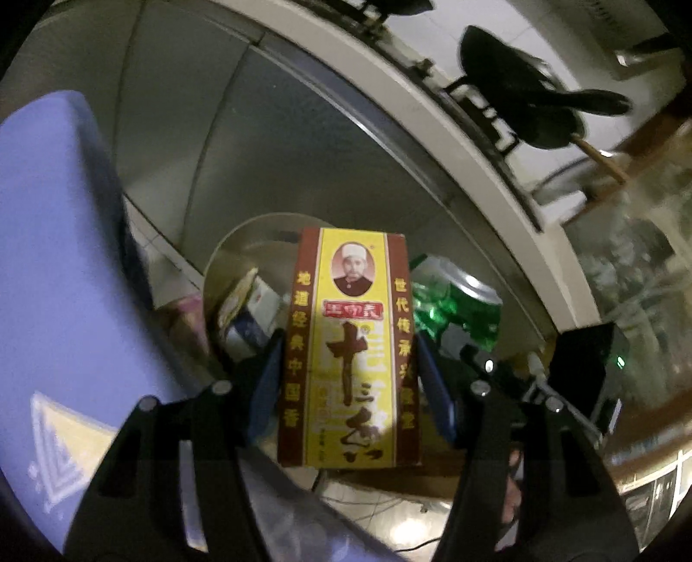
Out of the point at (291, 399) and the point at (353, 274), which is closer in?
The point at (291, 399).
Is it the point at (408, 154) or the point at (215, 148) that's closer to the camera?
The point at (408, 154).
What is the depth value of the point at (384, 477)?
Roughly 0.535 m.
